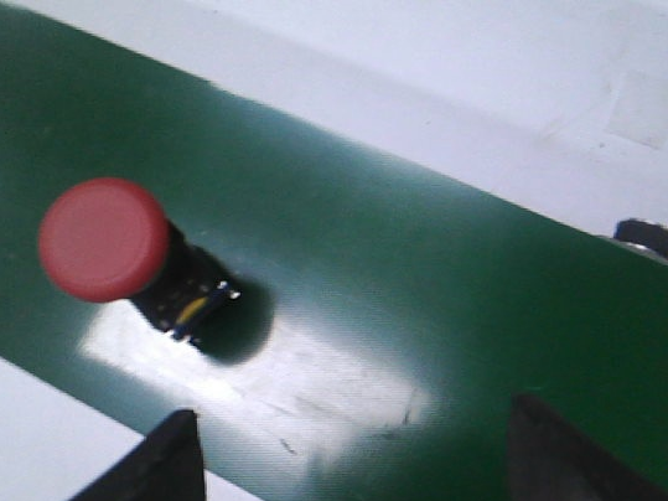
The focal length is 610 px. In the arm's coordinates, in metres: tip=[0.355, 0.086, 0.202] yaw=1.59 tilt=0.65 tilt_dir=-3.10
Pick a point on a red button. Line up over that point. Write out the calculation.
Red button: at (102, 236)
Going straight down, the gripper lands at: (371, 458)
Offset right in the image: about -0.071 m
Offset up in the image: about 0.059 m
Image right, in the arm's axes = (cos(yaw), sin(yaw)) = (cos(1.59), sin(1.59)) = (-0.019, 1.000)
Image up, in the arm's axes = (-sin(yaw), cos(yaw)) = (-1.000, -0.019)
Move = offset right * image right + offset up * image up = -0.071 * (-0.019, 1.000) + 0.059 * (-1.000, -0.019) = (-0.058, -0.072) m
Goal = tip + move = (0.355, 0.086) + (-0.058, -0.072) = (0.297, 0.014) m
Length of the move = sqrt((-0.058)^2 + (-0.072)^2) = 0.092 m
Lined up to begin with (within 0.02 m)? 0.092 >= 0.02, so no
